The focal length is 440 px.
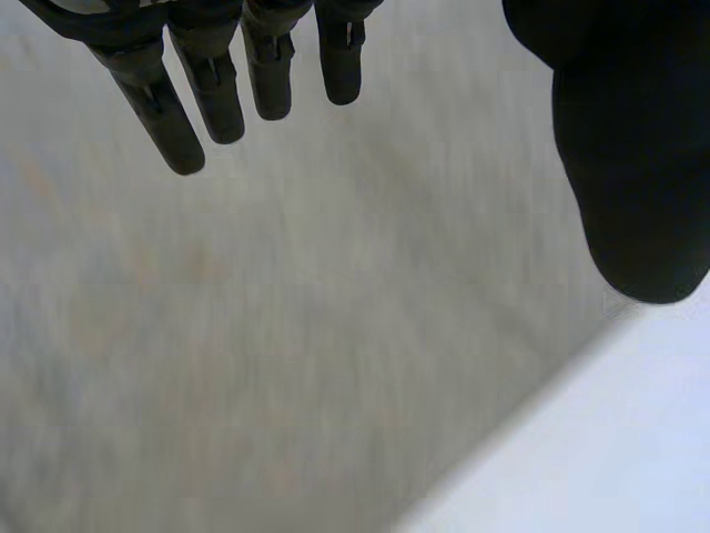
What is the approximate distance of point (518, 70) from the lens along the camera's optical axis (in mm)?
643

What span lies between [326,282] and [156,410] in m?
0.246

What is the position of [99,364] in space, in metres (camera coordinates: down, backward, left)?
(0.107, -0.491, 0.292)

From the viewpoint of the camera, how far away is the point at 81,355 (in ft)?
1.602

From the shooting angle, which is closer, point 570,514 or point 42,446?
point 570,514

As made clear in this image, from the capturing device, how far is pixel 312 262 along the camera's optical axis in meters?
0.550

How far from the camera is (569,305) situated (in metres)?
0.609

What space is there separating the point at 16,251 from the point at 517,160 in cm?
64.7

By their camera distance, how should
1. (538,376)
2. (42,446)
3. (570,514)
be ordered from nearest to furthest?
(570,514) → (42,446) → (538,376)

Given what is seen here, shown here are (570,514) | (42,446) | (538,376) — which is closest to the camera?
(570,514)

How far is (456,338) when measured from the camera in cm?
57.3

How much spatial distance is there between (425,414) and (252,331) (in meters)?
0.241

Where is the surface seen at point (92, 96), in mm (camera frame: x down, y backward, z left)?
(-213, -528, 322)

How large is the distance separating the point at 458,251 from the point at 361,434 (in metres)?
0.269

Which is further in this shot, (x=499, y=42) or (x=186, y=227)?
(x=499, y=42)

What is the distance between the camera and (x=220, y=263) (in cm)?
53.0

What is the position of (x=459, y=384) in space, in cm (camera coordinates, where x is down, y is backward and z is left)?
(14.9, -56.5, -13.5)

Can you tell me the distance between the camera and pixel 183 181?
0.534 m

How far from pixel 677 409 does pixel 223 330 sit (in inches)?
18.61

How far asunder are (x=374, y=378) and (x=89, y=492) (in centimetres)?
34.1

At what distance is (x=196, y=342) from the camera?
0.513 meters

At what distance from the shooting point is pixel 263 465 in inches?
20.02

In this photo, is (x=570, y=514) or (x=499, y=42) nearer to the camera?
(x=570, y=514)
